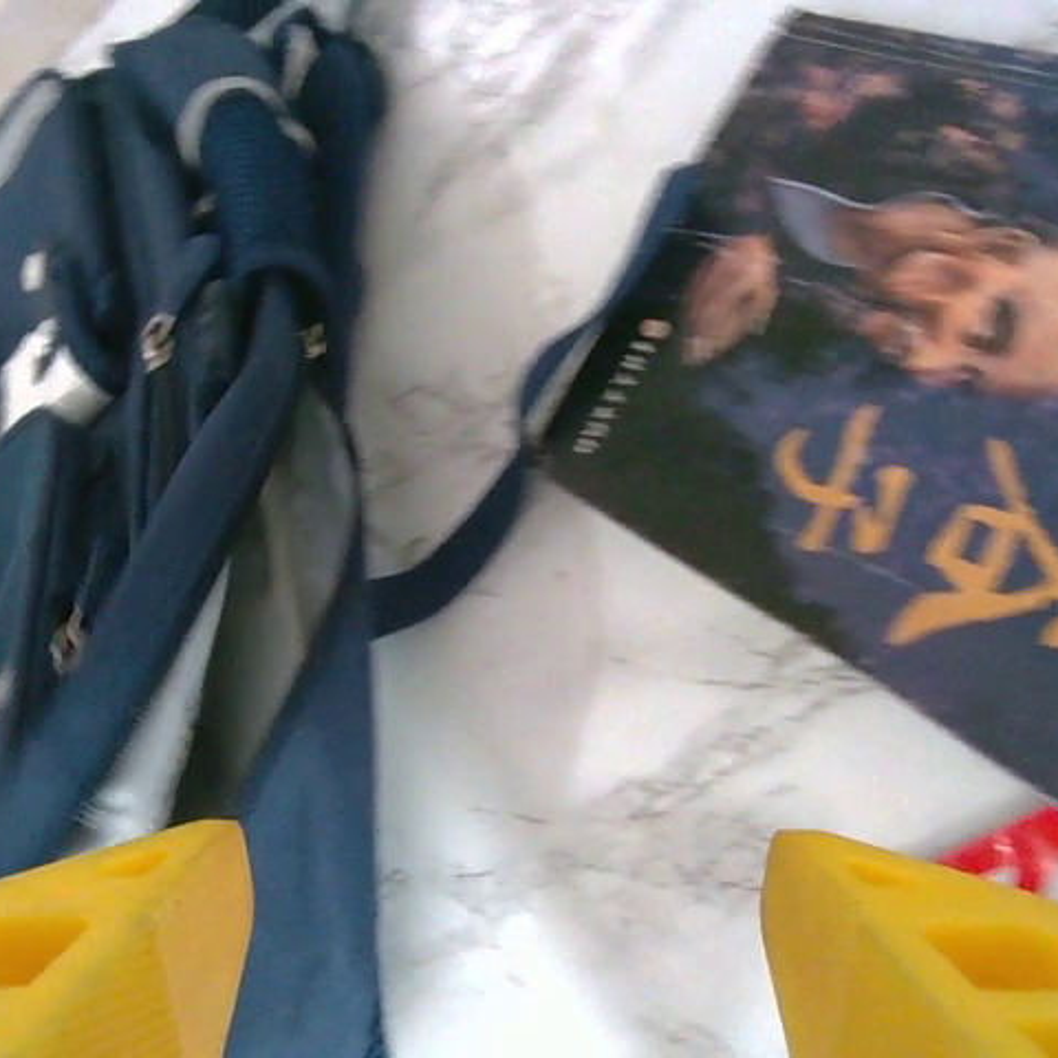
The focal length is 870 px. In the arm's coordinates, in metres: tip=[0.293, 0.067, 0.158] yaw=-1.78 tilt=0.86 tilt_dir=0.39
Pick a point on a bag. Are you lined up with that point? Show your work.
Bag: at (62, 505)
Spot straight below the gripper: (838, 809)
Offset right in the image ~ -0.204 m
Offset up in the image ~ 0.088 m
Image right, in the arm's axes = (cos(yaw), sin(yaw)) = (cos(-1.78), sin(-1.78)) = (-0.208, -0.978)
Image up, in the arm's axes = (-sin(yaw), cos(yaw)) = (0.978, -0.208)
Move = offset right * image right + offset up * image up = -0.204 * (-0.208, -0.978) + 0.088 * (0.978, -0.208) = (0.128, 0.181) m
Goal = tip + move = (0.293, 0.067) + (0.128, 0.181) = (0.421, 0.248) m
Length of the move = sqrt(0.128**2 + 0.181**2) = 0.222 m
Lined up (within 0.02 m)? 0.222 >= 0.02, so no
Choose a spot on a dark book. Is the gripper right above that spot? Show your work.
Dark book: at (944, 441)
Spot straight below the gripper: (838, 809)
Offset right in the image ~ 0.036 m
Offset up in the image ~ 0.081 m
Image right, in the arm's axes = (cos(yaw), sin(yaw)) = (cos(-1.78), sin(-1.78)) = (-0.208, -0.978)
Image up, in the arm's axes = (-sin(yaw), cos(yaw)) = (0.978, -0.208)
Move = offset right * image right + offset up * image up = 0.036 * (-0.208, -0.978) + 0.081 * (0.978, -0.208) = (0.072, -0.052) m
Goal = tip + move = (0.293, 0.067) + (0.072, -0.052) = (0.365, 0.015) m
Length of the move = sqrt(0.072**2 + (-0.052)**2) = 0.089 m
Lined up (within 0.02 m)? 0.089 >= 0.02, so no
